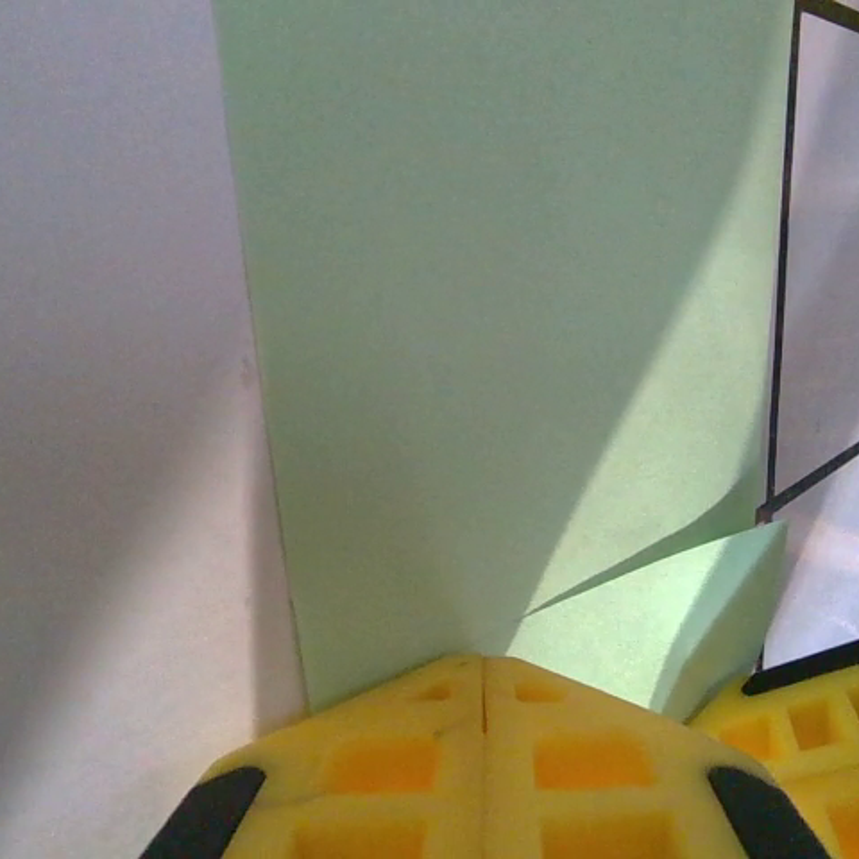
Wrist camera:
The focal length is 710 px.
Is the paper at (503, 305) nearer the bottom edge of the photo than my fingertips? no
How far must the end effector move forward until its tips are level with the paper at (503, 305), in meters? 0.018 m
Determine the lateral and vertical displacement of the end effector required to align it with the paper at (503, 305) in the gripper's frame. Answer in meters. right by 0.003 m, then up by 0.047 m
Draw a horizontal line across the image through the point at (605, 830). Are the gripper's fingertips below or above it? above
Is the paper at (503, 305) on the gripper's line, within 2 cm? no
